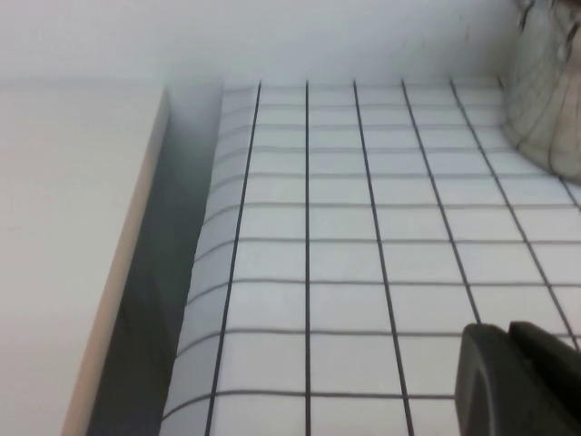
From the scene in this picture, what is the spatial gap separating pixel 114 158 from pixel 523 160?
1.136 feet

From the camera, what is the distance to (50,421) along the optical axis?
280 mm

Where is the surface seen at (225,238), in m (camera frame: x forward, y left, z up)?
(0.391, 0.044, -0.009)

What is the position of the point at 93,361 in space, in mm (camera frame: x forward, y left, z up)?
(321, 112, -79)

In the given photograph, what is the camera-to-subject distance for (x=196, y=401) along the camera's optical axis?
287 mm

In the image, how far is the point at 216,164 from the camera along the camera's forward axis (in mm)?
474

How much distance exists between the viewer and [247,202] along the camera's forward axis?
0.419 m

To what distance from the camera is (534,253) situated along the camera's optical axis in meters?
0.364

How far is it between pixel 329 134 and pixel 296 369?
0.847ft

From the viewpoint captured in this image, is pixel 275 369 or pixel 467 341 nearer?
pixel 467 341

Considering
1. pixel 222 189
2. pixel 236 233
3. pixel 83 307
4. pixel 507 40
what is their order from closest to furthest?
pixel 83 307 < pixel 236 233 < pixel 222 189 < pixel 507 40

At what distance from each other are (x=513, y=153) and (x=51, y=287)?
373 mm

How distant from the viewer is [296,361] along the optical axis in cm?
30.1

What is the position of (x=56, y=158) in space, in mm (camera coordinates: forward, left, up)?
(483, 201, 59)

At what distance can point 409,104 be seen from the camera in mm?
538

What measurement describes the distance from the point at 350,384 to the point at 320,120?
0.294 m

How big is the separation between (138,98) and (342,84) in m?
0.213

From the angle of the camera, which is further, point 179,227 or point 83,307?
point 179,227

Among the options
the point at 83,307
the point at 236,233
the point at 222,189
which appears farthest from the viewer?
the point at 222,189

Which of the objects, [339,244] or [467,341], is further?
[339,244]

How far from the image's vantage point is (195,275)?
0.377 metres

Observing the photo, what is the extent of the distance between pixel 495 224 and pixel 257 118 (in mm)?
245

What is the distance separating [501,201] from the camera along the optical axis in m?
0.411
